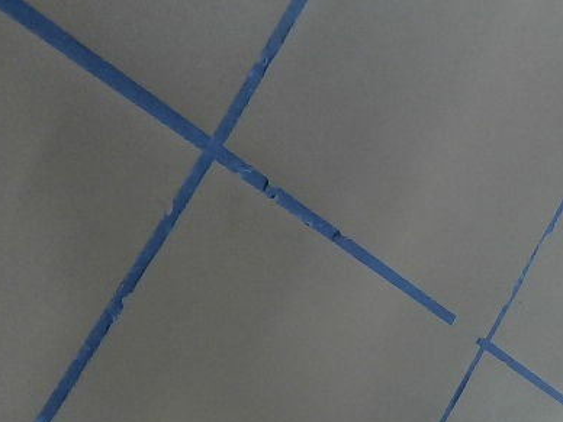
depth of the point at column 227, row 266 440 millimeters.
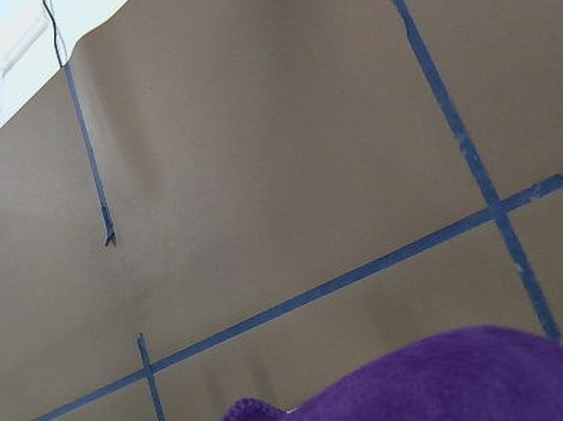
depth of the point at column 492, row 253 500 millimeters.
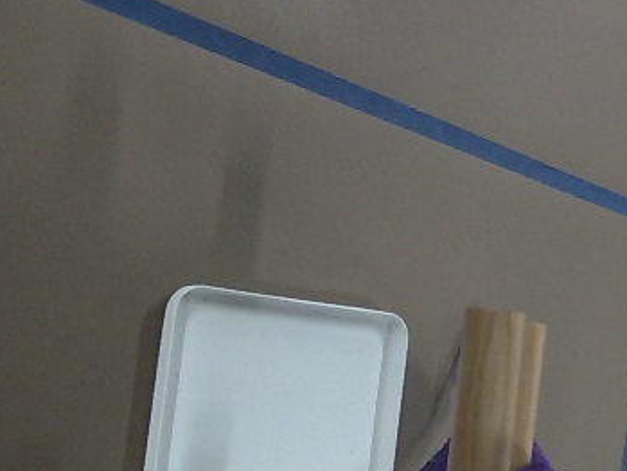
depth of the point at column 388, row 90 360 millimeters.
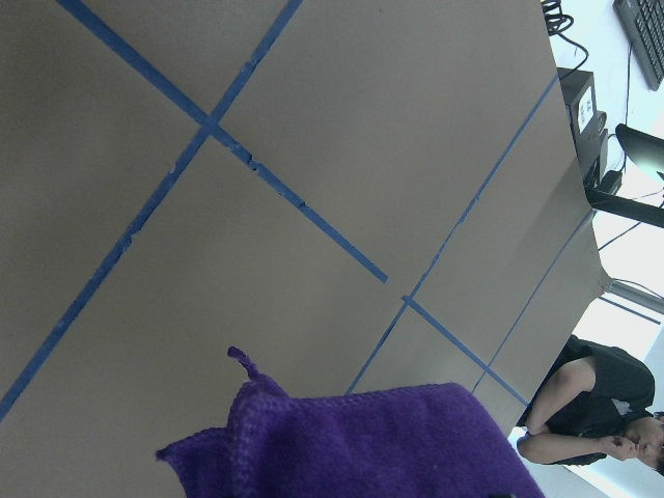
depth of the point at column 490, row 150 670 millimeters.
